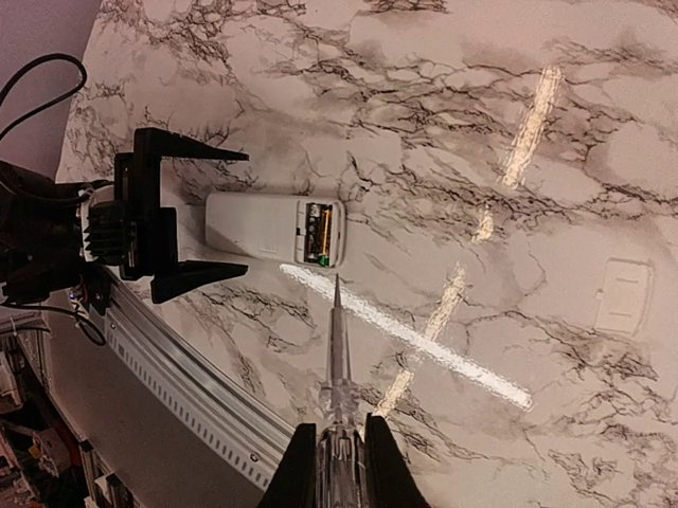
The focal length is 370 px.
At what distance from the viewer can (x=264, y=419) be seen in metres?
0.344

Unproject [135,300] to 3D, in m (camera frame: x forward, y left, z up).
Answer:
(0.421, 0.251, -0.062)

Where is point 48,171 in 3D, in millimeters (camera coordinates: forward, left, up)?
(528, 525, 148)

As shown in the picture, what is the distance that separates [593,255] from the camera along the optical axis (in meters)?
0.197

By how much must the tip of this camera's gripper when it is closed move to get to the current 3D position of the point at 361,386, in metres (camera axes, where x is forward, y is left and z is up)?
(0.194, -0.024, -0.061)

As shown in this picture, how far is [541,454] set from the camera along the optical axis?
22.4 cm

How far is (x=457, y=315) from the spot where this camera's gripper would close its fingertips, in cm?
17.5

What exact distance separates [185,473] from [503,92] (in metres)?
0.587

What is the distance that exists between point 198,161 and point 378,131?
0.607 ft

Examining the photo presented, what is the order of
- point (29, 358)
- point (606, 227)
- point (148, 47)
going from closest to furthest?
point (606, 227)
point (148, 47)
point (29, 358)

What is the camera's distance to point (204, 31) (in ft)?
1.039

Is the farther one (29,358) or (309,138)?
(29,358)

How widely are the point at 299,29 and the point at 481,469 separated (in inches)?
15.72

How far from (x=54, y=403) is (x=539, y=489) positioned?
1037 millimetres

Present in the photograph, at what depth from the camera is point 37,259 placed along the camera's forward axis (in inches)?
9.73

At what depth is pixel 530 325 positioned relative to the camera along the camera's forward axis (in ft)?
0.729

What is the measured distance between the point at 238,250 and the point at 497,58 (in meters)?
0.253

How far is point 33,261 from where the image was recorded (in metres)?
0.247

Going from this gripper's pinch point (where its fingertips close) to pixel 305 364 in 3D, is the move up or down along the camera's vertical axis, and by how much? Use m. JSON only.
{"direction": "down", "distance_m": 0.048}

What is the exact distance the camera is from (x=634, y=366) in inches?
7.38

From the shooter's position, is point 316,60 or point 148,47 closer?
point 316,60

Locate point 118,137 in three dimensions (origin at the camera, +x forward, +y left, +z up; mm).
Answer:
(402, 275, 148)

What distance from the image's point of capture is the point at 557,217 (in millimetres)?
206

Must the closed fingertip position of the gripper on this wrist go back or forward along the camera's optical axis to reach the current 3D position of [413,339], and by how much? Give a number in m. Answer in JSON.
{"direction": "forward", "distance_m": 0.169}

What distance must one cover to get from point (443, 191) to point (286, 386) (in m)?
0.221

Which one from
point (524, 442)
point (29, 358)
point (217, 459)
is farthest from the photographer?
point (29, 358)
